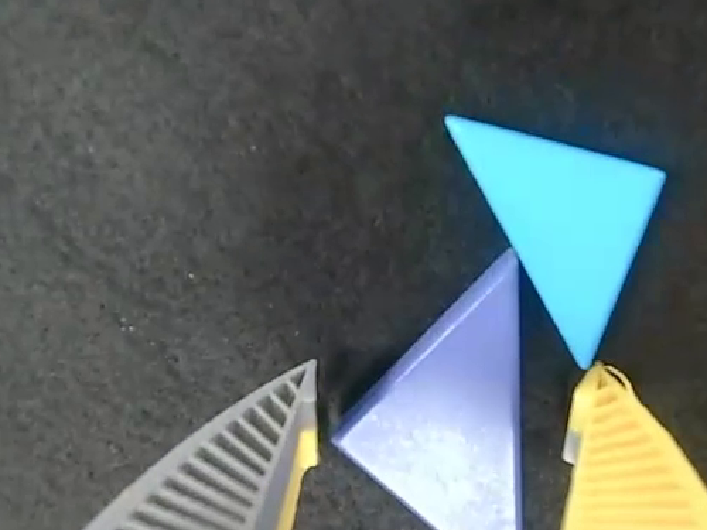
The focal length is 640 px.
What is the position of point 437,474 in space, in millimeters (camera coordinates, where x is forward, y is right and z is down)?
(110, 15, 36)

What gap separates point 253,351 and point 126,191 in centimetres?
3.6

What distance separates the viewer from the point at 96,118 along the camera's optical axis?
11.0cm

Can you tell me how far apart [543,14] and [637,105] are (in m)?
0.019

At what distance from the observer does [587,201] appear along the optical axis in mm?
94

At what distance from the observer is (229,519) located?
0.084 m

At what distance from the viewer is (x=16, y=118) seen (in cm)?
11.3

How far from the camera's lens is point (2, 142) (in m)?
0.114

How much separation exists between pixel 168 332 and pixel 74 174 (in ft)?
0.106

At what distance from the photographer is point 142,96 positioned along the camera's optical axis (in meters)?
0.108

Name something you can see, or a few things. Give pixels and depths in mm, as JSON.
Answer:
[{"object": "purple triangle", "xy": [456, 426], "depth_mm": 108}, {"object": "blue triangle", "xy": [563, 212], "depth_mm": 95}]

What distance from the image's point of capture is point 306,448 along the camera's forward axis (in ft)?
0.360

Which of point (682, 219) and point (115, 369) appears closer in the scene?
point (682, 219)

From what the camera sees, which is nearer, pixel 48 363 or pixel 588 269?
pixel 588 269

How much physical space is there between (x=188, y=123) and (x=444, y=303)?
52 millimetres

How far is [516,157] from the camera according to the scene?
0.306 feet

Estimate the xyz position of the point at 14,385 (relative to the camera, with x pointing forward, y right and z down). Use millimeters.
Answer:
(128, -67, 24)
